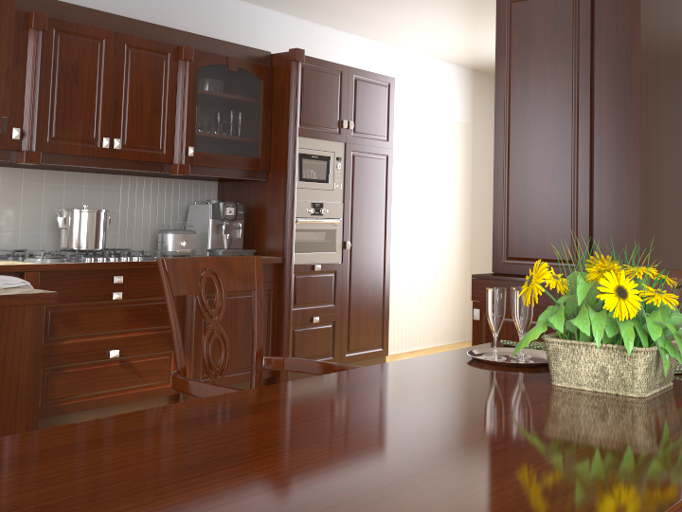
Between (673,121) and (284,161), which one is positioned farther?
(284,161)

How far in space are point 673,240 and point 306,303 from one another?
2.17m

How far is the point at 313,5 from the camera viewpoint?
538 cm

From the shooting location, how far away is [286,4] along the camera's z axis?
5386mm

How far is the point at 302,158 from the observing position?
503cm

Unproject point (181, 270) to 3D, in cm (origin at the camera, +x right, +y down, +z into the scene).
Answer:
(-38, 3, 203)

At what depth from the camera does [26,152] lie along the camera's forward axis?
149 inches

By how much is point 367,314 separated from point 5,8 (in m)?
3.60

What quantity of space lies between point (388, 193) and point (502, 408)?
4413mm

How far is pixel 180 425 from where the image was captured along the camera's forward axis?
1.18 m

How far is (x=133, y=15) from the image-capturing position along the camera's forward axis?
4729 mm

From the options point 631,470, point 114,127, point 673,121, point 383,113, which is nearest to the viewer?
point 631,470

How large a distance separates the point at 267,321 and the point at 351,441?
12.5ft

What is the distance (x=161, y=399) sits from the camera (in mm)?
4373

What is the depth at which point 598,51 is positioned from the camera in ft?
12.1

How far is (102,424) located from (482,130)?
22.5 feet

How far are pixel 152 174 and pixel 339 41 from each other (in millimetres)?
2124

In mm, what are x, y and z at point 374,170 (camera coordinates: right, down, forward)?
(224, -570, 5552)

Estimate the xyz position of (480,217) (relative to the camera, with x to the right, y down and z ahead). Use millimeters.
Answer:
(1293, -353, 7708)

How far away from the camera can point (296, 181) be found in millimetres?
4884

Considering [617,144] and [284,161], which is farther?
[284,161]

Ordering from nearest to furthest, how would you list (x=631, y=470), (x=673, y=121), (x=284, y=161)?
(x=631, y=470) < (x=673, y=121) < (x=284, y=161)
